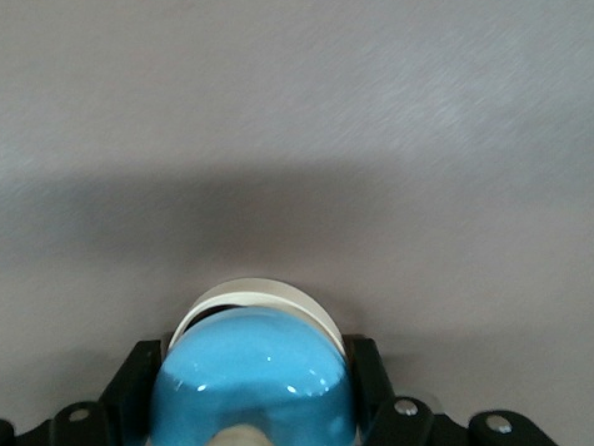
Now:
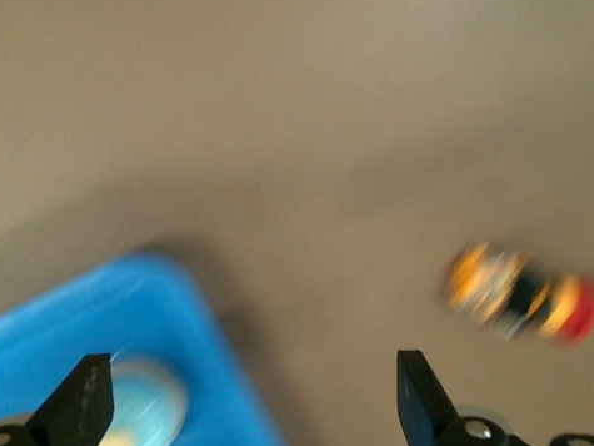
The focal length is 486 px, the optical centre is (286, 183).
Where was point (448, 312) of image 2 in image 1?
out of view
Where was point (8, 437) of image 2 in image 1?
on the gripper
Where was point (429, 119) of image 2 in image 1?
[4, 247]
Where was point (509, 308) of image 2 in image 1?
out of view
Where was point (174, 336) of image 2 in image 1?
out of view
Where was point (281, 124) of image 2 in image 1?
out of view
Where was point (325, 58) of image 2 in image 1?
out of view
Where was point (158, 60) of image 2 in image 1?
out of view
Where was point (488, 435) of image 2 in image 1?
on the gripper
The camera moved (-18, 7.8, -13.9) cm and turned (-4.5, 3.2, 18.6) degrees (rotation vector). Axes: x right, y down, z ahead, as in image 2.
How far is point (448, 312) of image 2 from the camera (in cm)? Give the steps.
Match in image 1: out of view, so can't triangulate
Depth by eye: about 31.3 cm
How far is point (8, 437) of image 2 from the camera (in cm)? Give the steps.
Match in image 1: it moves with the camera, so can't triangulate
Depth by eye: about 10.3 cm
